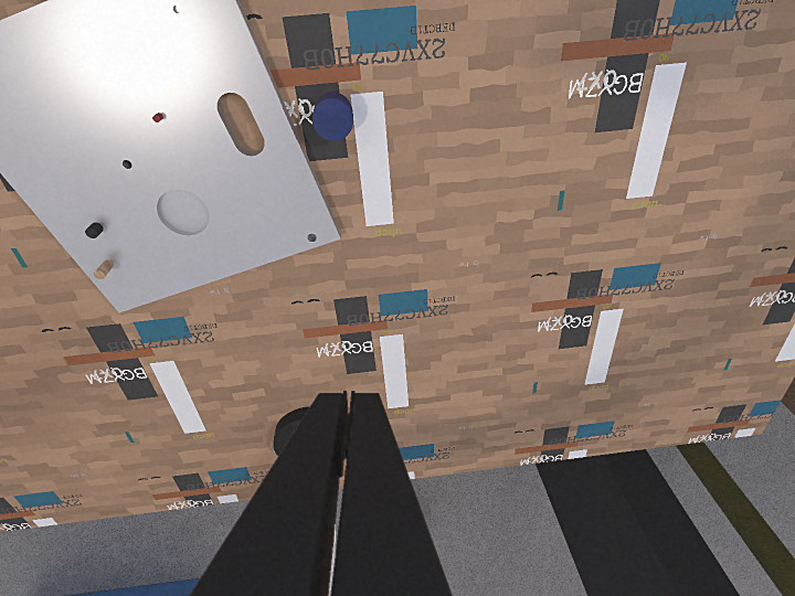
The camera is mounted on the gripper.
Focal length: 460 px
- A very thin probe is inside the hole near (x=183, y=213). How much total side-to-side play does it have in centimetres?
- 3.9 cm
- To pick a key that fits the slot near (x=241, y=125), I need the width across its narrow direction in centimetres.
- 2.2 cm
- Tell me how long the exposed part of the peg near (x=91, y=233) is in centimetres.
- 1.0 cm
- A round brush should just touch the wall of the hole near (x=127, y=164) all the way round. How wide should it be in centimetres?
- 0.7 cm
